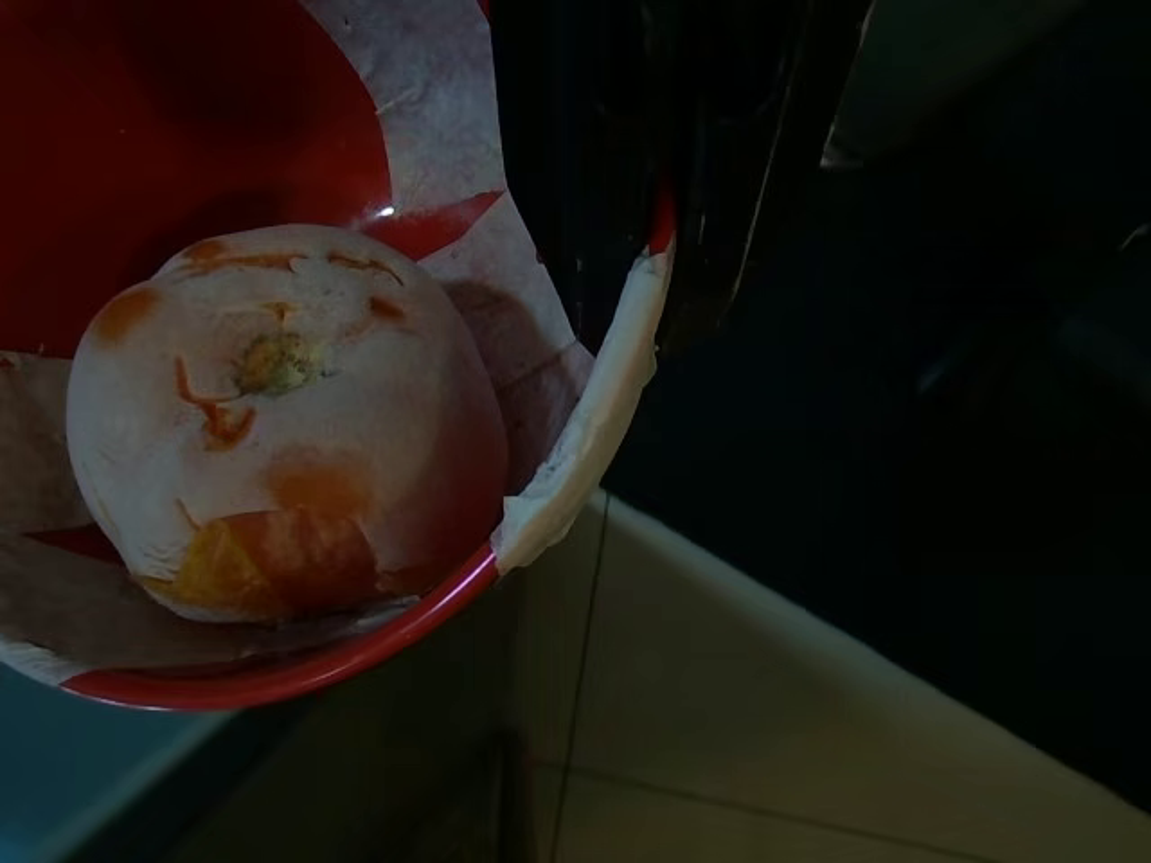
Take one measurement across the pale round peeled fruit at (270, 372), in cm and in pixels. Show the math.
Real span ~ 6.0 cm
Edges: (238, 234), (327, 612)
Apparent span = sqrt((327 - 238)**2 + (612 - 234)**2) = 388 px
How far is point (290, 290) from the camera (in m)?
0.10
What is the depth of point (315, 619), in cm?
10.4
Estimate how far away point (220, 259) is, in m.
0.11
